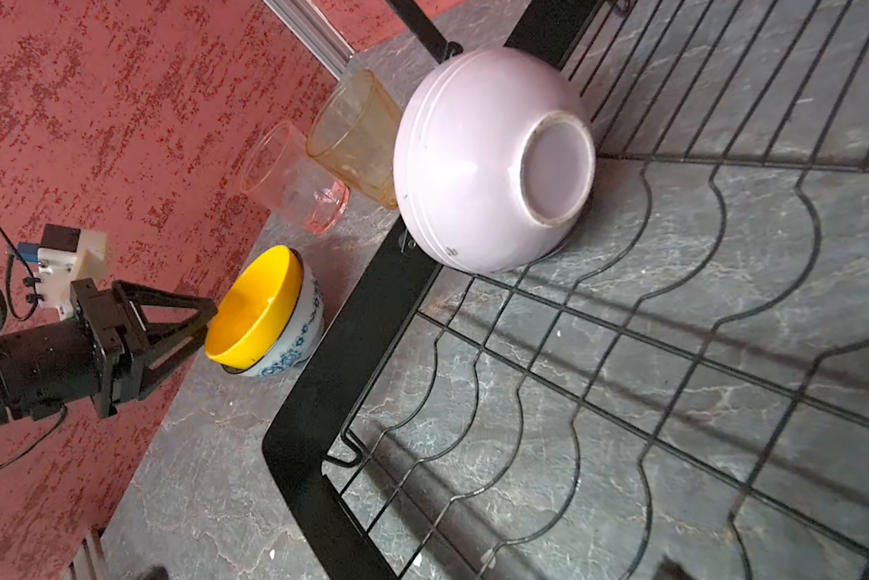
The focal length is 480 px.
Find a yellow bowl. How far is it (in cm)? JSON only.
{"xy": [246, 326], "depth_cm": 39.3}
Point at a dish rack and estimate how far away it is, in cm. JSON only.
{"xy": [685, 482], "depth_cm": 20.1}
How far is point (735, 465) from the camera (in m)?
0.191
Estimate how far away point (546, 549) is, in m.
0.228
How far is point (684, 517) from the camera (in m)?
0.196
